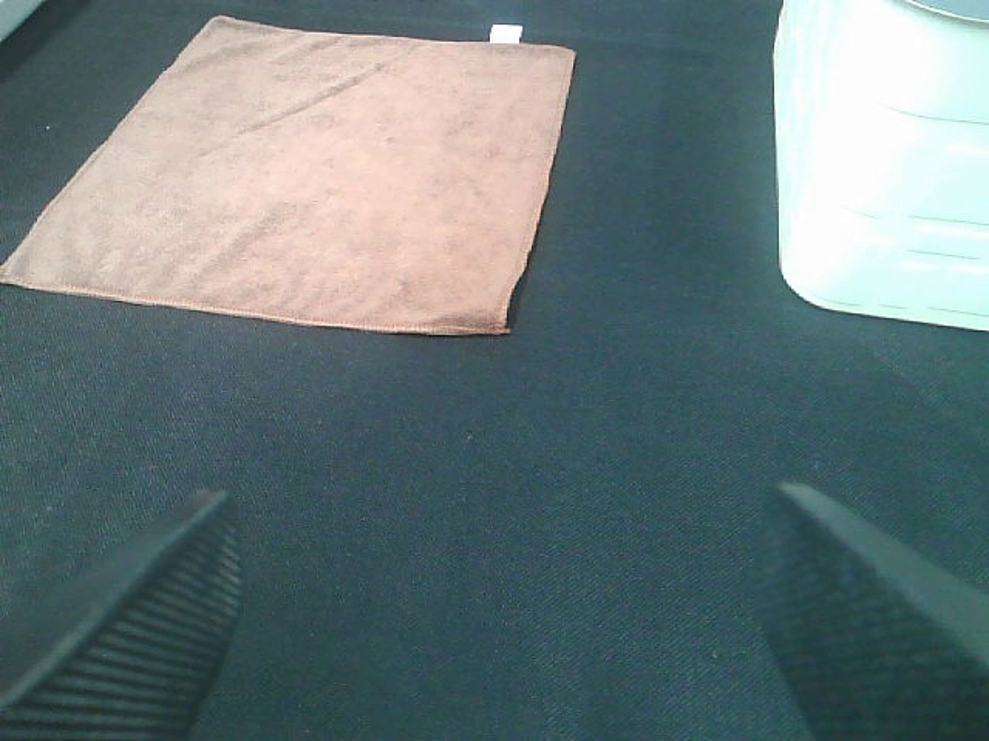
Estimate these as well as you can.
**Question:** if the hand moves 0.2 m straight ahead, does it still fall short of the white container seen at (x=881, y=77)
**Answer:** yes

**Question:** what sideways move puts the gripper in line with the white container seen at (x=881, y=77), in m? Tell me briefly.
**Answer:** My estimate is 0.176 m right.

